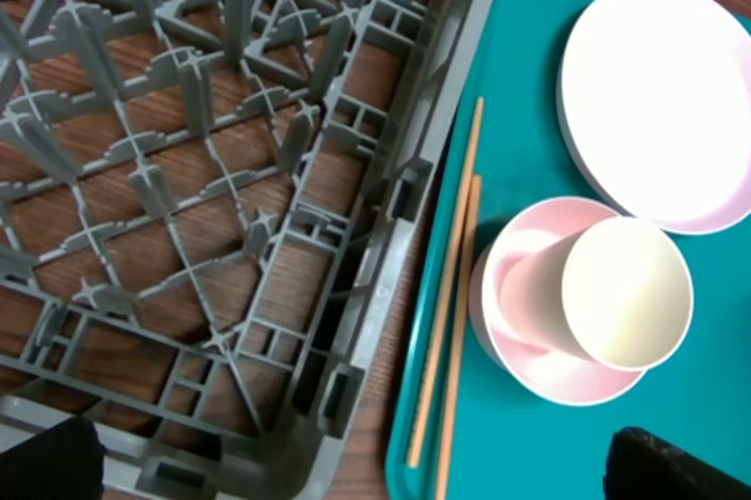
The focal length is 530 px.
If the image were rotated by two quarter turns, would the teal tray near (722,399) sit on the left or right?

left

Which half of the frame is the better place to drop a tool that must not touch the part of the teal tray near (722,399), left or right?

left

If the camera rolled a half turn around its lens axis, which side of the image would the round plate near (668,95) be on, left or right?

left

